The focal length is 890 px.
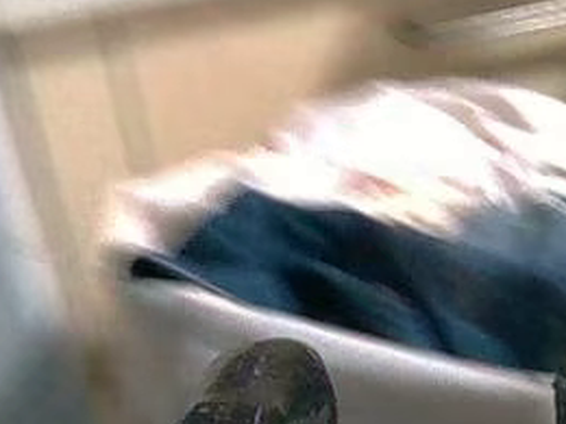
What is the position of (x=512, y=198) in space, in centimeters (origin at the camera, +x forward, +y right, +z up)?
(51.1, 13.4, 0.7)

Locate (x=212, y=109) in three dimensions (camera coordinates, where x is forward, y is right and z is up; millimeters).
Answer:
(612, -47, 67)

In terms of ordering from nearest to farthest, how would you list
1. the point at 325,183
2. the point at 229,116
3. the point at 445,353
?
the point at 445,353, the point at 325,183, the point at 229,116

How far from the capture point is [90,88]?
57.7 centimetres

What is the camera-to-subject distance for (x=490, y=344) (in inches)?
12.87

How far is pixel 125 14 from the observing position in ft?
1.843

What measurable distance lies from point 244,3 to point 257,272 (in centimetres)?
28.6

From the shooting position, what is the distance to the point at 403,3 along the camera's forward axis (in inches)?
24.25

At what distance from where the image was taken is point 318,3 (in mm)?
598

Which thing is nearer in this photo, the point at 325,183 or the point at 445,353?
the point at 445,353

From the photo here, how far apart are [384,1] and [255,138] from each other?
5.05 inches

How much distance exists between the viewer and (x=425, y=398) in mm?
263

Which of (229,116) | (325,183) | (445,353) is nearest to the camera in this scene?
(445,353)

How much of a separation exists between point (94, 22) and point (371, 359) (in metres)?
0.358

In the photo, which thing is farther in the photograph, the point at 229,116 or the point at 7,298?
the point at 229,116

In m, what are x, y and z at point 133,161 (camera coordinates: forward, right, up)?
(0.612, -0.099, 0.032)

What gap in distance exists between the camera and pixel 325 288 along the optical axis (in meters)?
0.348

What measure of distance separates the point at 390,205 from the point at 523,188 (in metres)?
0.098

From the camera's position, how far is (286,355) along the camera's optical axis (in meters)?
0.092

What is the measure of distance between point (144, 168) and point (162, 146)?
0.019m

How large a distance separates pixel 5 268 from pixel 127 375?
61mm

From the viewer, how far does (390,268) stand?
360 millimetres

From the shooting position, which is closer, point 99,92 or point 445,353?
point 445,353
